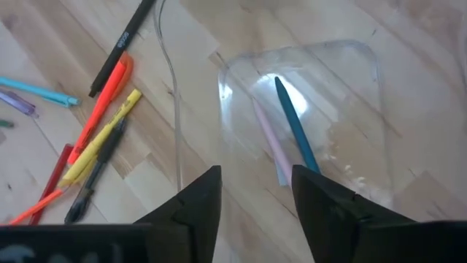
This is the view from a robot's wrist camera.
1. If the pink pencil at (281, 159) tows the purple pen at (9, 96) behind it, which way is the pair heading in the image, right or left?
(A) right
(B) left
(A)
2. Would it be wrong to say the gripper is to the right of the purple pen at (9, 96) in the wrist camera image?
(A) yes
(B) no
(B)
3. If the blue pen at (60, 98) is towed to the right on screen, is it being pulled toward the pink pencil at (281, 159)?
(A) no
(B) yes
(B)
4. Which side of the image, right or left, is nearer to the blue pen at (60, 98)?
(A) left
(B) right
(A)
